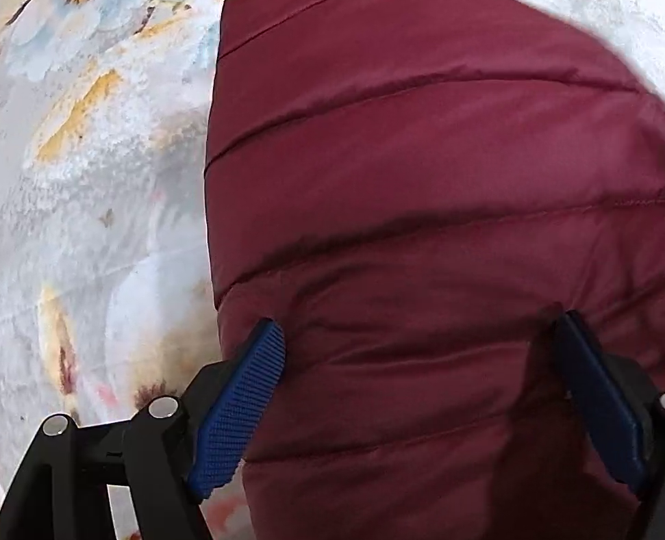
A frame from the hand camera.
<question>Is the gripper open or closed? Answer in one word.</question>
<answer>Open</answer>
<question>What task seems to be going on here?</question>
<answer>Handling or folding a garment</answer>
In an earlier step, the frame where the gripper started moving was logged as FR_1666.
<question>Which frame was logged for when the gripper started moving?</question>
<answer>The logged frame was FR_1666.</answer>
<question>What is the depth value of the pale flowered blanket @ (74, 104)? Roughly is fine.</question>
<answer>The camera is separated from the pale flowered blanket @ (74, 104) by 301 mm.</answer>
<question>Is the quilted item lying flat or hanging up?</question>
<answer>Lying flat</answer>
